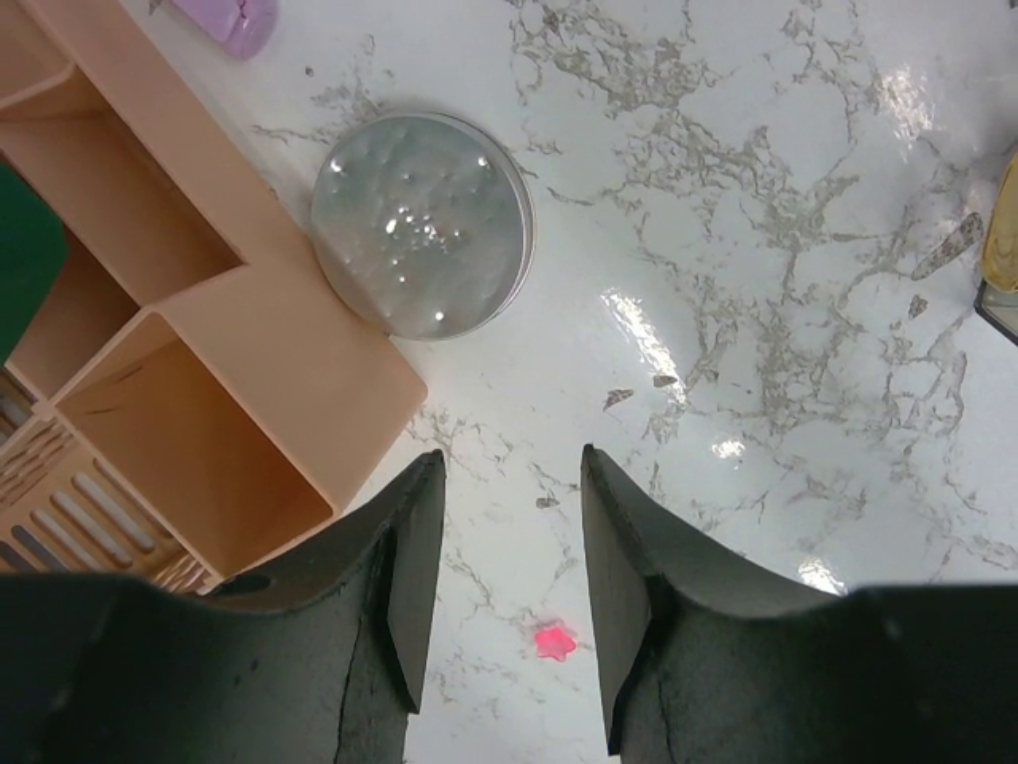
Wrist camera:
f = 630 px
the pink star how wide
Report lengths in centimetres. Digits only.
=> 2.2
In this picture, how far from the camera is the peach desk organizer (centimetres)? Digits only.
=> 24.4
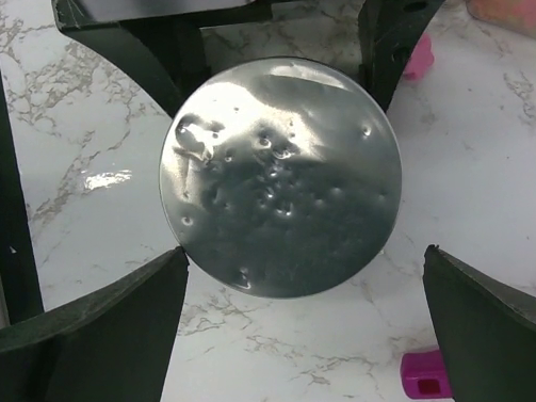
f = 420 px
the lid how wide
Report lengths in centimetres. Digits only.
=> 8.4
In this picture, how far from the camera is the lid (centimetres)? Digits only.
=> 14.1
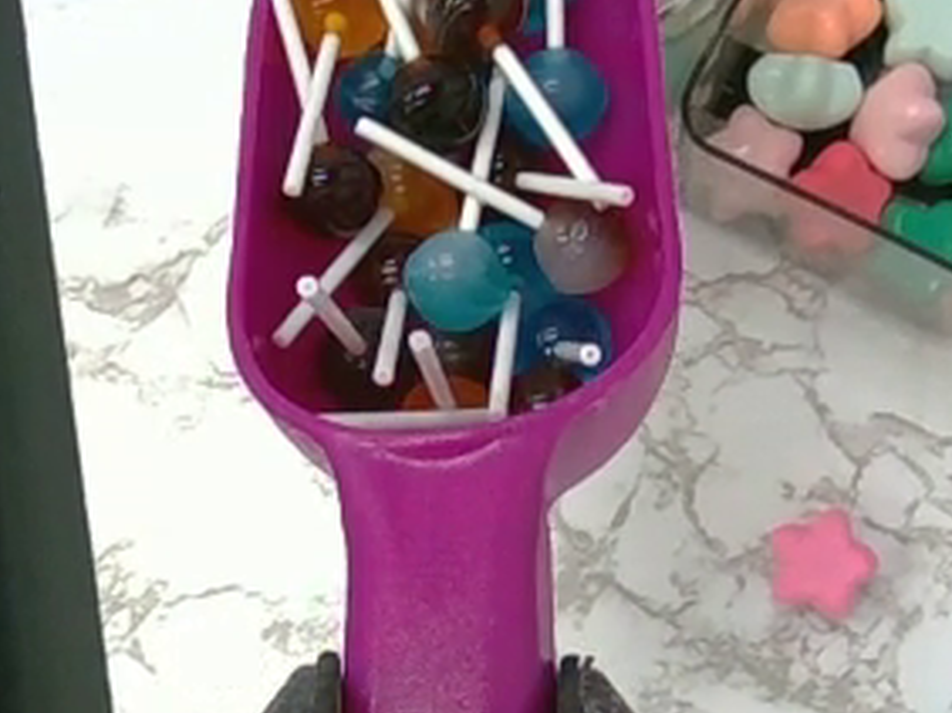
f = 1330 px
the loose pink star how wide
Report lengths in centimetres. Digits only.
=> 2.2
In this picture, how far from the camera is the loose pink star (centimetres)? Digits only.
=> 29.4
